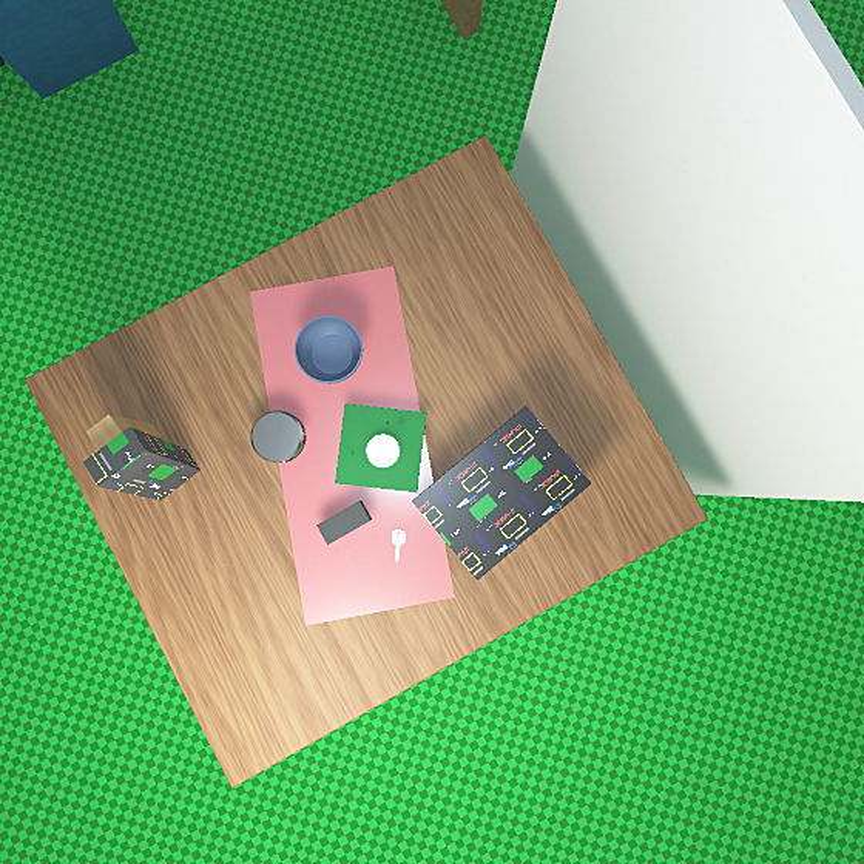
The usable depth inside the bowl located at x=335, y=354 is 40 mm.
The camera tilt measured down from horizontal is 86 deg.
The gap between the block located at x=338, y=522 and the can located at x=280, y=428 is 114 mm.
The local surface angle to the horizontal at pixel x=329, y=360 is 0 deg.
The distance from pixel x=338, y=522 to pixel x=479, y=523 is 226 mm.
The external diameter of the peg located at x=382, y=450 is 53 mm.
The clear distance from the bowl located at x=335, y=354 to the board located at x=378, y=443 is 36 mm.
